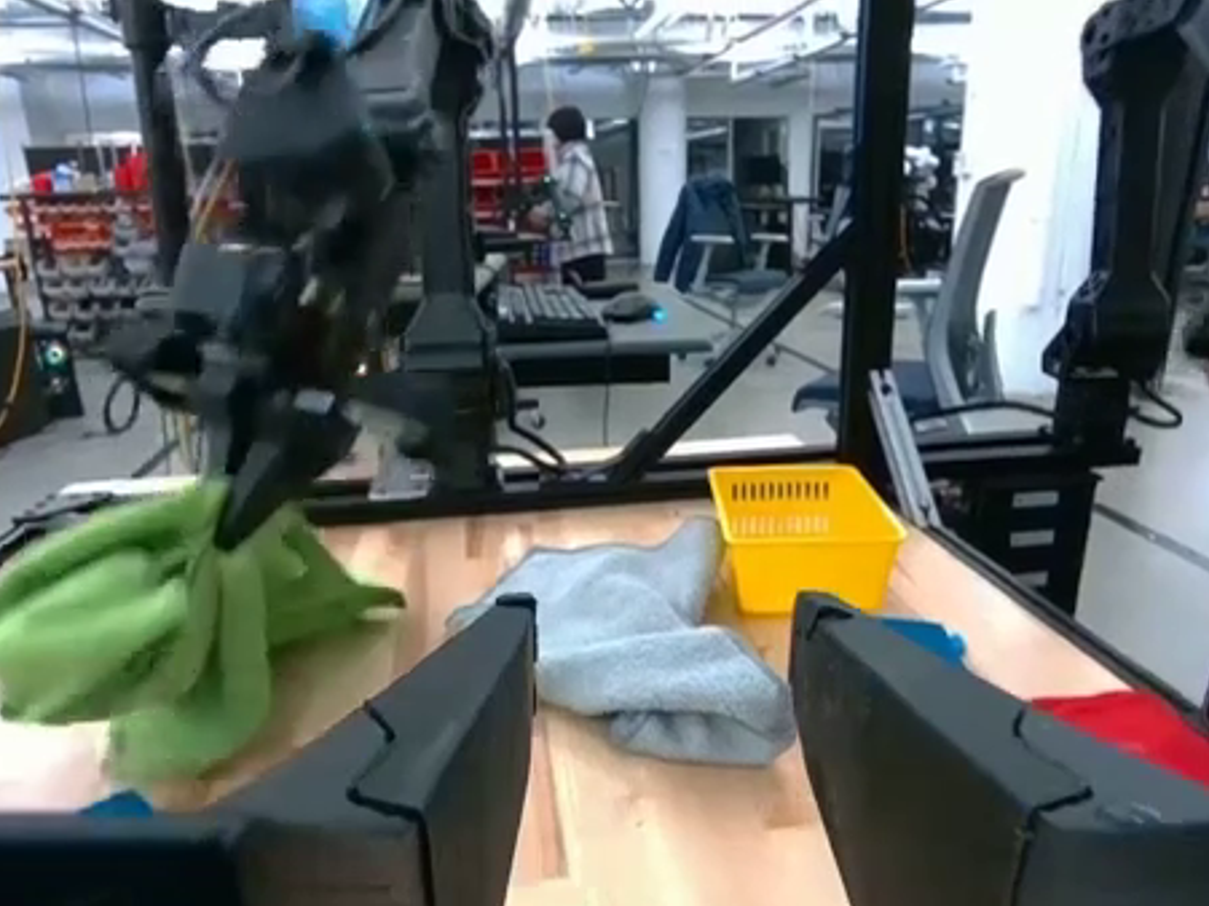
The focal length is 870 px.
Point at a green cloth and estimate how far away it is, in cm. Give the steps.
Pixel: (132, 620)
Opposite edges: (51, 722), (288, 509)
Size in pixels = √((288 − 51)² + (722 − 509)²) = 319 px
Real size ≈ 14.8 cm
Distance from the camera = focal length × real size ÷ size in pixels = 870 × 14.8 ÷ 319 = 40.4 cm
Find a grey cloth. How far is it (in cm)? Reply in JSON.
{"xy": [650, 671], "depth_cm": 43.6}
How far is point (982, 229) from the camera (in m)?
2.287
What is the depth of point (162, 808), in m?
0.406
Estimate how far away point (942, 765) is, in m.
0.070
